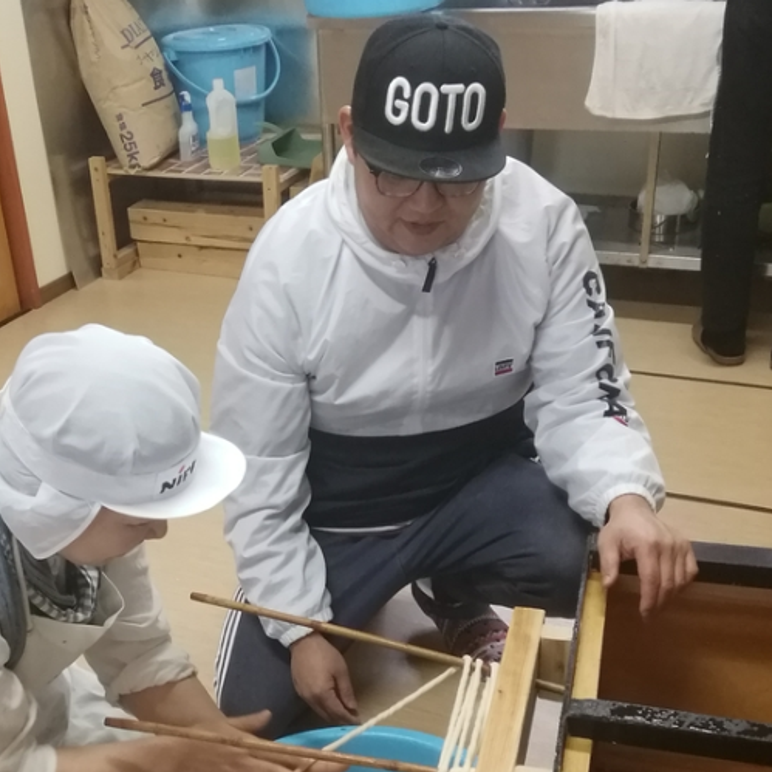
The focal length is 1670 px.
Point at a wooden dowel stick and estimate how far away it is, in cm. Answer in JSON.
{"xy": [347, 635], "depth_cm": 208.6}
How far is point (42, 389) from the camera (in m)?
1.77
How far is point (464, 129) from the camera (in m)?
2.05
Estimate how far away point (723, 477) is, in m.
3.08
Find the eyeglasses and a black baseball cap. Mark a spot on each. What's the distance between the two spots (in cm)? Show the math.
Eyeglasses: at (412, 186), depth ≈ 212.2 cm
Black baseball cap: at (430, 99), depth ≈ 203.9 cm
Difference across the image ≈ 9.0 cm
Depth difference = 212.2 − 203.9 = 8.3 cm
Straight-line distance = √(difference across the image² + depth difference²) = √(9.0² + 8.3²) = 12.2 cm
